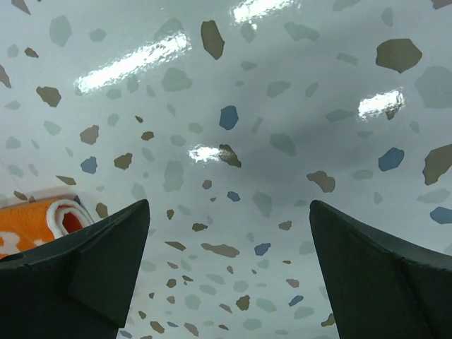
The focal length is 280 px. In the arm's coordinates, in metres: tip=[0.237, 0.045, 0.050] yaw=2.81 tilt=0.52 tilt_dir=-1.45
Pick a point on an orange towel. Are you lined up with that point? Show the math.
Orange towel: at (29, 225)
Going straight down, the gripper lands at: (245, 174)
Offset right in the image ≈ -0.169 m
Offset up in the image ≈ -0.051 m
Image right, in the arm's axes = (cos(yaw), sin(yaw)) = (cos(2.81), sin(2.81)) = (-0.946, 0.326)
Image up, in the arm's axes = (-sin(yaw), cos(yaw)) = (-0.326, -0.946)
Move = offset right × image right + offset up × image up = -0.169 × (-0.946, 0.326) + (-0.051) × (-0.326, -0.946) = (0.177, -0.007) m
Target = tip + move = (0.237, 0.045) + (0.177, -0.007) = (0.414, 0.038) m
Length of the move = √(0.177² + (-0.007)²) = 0.177 m
Lined up (within 0.02 m)? 0.177 ≥ 0.02, so no
